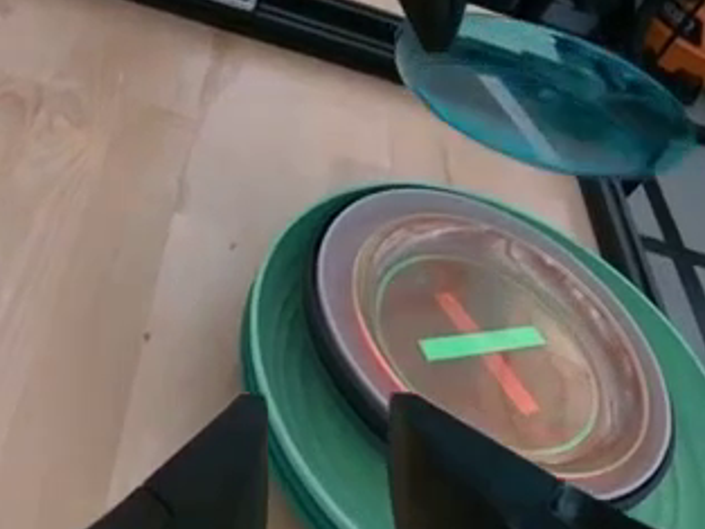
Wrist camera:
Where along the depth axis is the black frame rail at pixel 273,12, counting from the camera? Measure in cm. Approx. 57.3 centimetres
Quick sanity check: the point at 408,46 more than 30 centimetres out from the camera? Yes
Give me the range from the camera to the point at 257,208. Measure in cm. Approx. 44.5 centimetres
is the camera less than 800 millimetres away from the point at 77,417 Yes
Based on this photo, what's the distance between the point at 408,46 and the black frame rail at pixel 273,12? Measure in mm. Approx. 254 millimetres
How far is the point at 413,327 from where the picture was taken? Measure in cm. Approx. 35.5 centimetres
